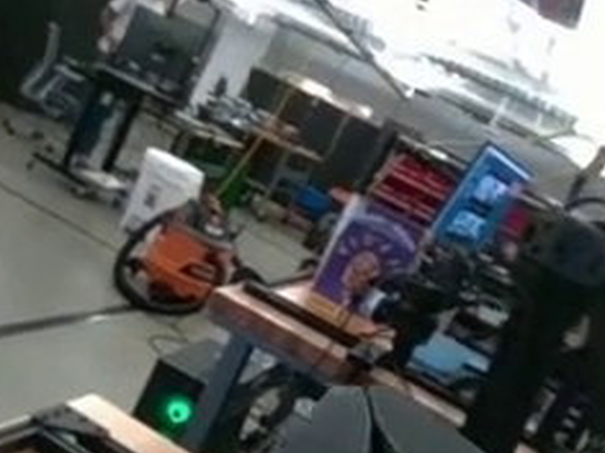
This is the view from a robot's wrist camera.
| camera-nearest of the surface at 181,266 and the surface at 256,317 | the surface at 256,317 |
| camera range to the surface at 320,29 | 5.98 meters |
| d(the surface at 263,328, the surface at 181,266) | 3.27 meters |
